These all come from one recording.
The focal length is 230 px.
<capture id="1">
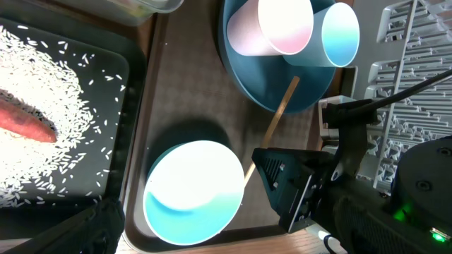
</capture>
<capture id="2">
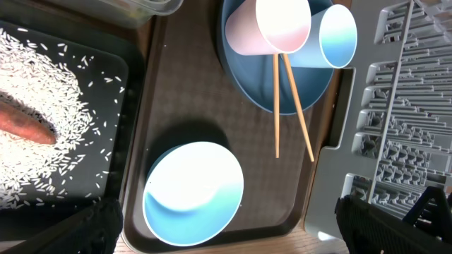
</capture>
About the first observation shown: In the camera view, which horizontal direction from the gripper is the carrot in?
Left
